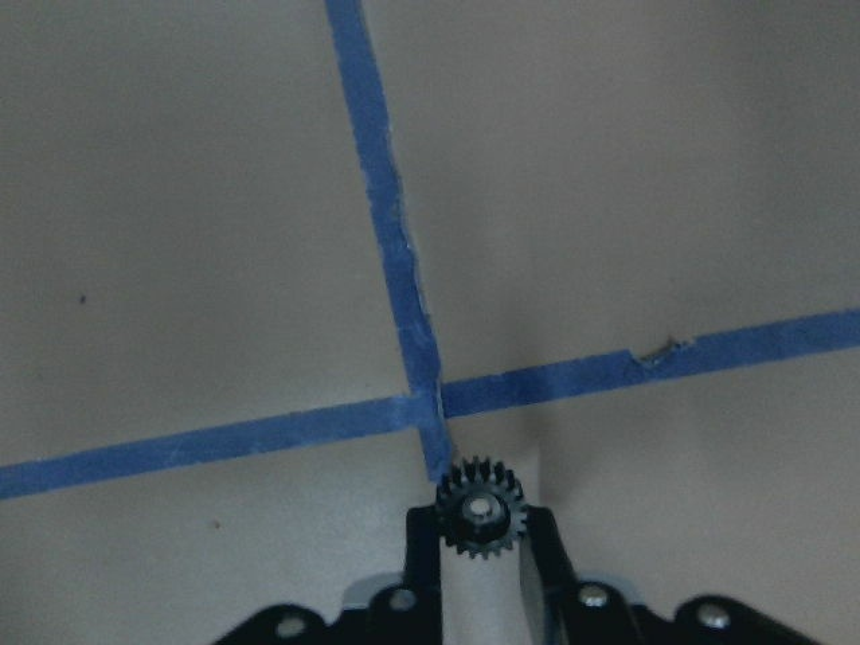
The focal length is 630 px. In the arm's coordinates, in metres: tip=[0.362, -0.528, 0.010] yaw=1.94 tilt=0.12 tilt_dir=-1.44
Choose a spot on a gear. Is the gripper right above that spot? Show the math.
Gear: pixel (481, 511)
Going straight down, the gripper lands at: (478, 547)
Error right in the picture ≈ 0.001 m
Error up in the picture ≈ 0.011 m
Picture right, in the arm's axes = (cos(yaw), sin(yaw)) = (cos(1.94), sin(1.94)) = (-0.361, 0.933)
Picture up, in the arm's axes = (-sin(yaw), cos(yaw)) = (-0.933, -0.361)
Move = error right * picture right + error up * picture up = 0.001 * (-0.361, 0.933) + 0.011 * (-0.933, -0.361) = (-0.011, -0.003) m
New position = tip + move = (0.362, -0.528) + (-0.011, -0.003) = (0.351, -0.531) m
Length of the move = sqrt((-0.011)^2 + (-0.003)^2) = 0.011 m
Lined up (within 0.02 m)? 0.011 < 0.02, so yes
